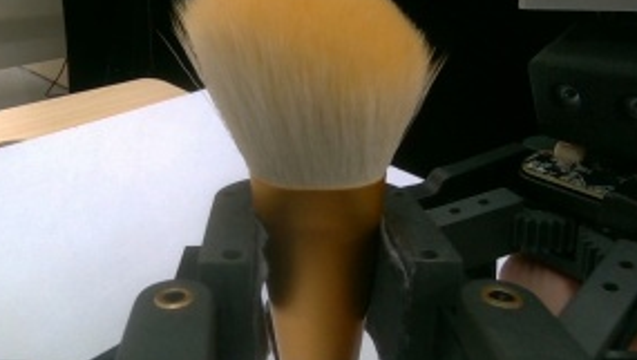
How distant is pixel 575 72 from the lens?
153 mm

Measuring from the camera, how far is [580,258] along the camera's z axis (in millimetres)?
154

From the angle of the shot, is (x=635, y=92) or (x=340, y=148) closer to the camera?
(x=340, y=148)

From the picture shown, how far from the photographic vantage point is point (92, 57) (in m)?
1.275

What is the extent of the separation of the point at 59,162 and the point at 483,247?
0.336 meters

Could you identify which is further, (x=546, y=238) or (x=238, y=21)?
(x=546, y=238)

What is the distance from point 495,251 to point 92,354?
0.648 feet

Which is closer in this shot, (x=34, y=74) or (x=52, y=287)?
(x=52, y=287)

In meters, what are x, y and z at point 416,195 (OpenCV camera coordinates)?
(0.034, 0.006, 0.174)

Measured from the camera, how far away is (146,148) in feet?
1.393

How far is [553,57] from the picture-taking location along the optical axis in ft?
0.520

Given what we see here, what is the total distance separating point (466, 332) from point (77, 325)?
241 millimetres

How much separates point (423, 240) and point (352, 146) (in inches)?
0.77

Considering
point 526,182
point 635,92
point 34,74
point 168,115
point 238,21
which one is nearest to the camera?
point 238,21

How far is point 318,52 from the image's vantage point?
0.242ft

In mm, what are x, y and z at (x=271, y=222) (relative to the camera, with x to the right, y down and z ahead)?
(-8, 8, 86)

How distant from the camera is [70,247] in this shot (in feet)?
0.967

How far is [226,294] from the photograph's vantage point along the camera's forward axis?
0.073 m

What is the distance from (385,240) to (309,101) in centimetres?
2.9

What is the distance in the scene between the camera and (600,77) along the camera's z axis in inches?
5.83

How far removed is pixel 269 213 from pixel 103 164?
1.134ft

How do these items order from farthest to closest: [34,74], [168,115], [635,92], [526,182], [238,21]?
[34,74] → [168,115] → [526,182] → [635,92] → [238,21]

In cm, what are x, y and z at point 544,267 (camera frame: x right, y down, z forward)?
(7.3, 2.9, 16.7)
